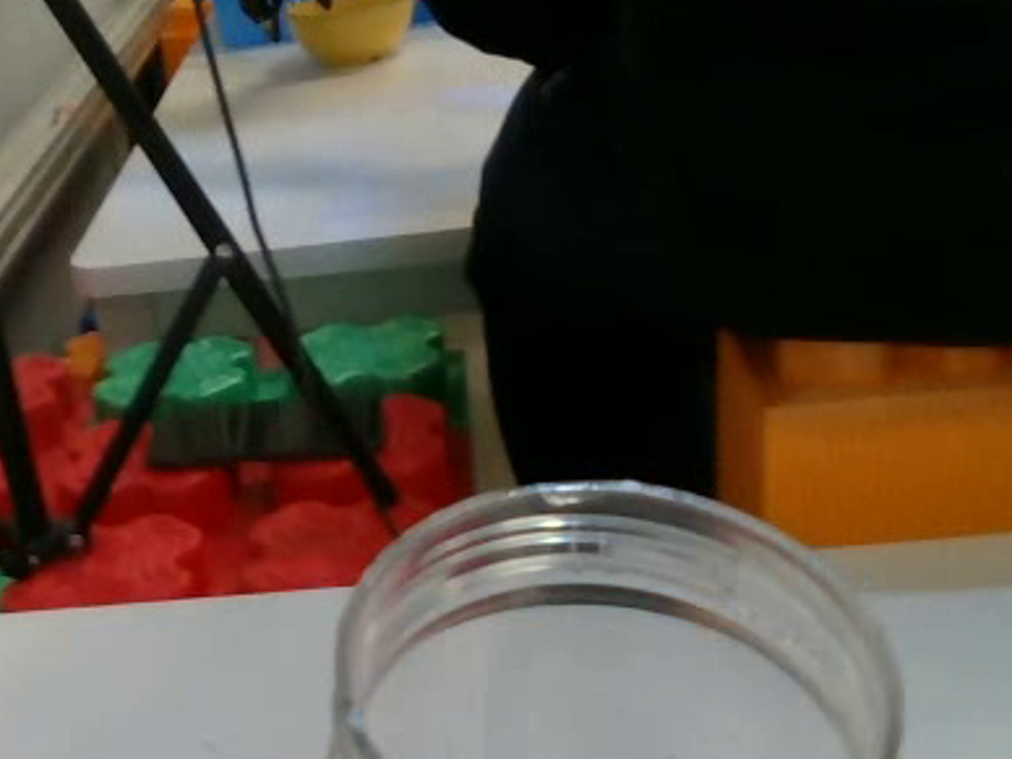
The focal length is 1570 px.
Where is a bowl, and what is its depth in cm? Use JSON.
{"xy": [363, 27], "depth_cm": 178.1}
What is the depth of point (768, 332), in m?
0.777
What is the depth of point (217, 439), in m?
1.063
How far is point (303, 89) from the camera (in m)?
1.740
